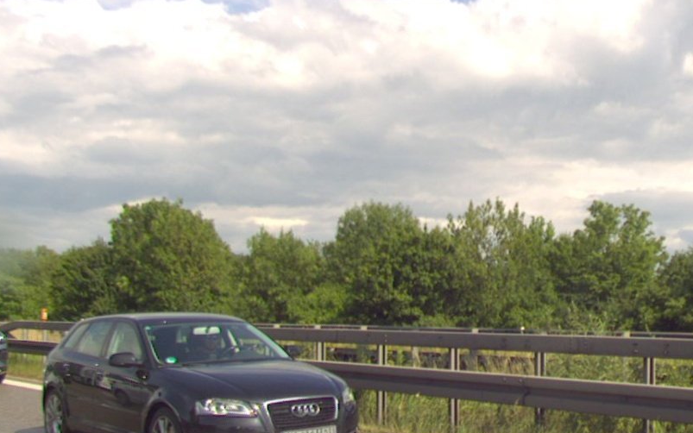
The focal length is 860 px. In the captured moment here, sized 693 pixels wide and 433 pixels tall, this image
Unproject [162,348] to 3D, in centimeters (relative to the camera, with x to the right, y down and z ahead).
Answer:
(-216, 155, 1058)

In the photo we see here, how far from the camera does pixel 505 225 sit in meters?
45.2

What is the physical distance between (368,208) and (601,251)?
63.0 ft

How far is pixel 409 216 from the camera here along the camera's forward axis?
6065 centimetres

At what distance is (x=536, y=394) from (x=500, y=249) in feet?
123

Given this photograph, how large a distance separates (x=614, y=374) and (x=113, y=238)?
75.9m

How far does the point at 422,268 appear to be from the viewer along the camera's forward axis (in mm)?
47329

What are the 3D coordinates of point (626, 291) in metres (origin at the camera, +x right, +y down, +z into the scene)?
(13.14, 3.38, 38.98)

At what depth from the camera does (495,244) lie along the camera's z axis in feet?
150

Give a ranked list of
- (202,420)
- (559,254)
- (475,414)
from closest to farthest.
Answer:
(202,420) < (475,414) < (559,254)

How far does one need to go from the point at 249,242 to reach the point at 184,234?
15.9m

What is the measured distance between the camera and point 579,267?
44.2 m

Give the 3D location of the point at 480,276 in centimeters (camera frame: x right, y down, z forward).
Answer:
(724, 313, 4571)

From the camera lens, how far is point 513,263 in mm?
48185

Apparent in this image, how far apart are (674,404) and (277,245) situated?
54661mm

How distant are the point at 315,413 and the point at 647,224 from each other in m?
50.4

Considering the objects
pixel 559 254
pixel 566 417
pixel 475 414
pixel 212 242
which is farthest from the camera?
pixel 212 242

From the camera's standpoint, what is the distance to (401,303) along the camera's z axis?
46.1 meters

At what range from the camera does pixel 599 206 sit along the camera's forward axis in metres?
54.2

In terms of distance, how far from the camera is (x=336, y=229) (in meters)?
60.2

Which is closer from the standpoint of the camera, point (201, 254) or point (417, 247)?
point (417, 247)

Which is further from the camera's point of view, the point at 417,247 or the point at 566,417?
the point at 417,247

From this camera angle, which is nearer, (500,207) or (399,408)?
(399,408)
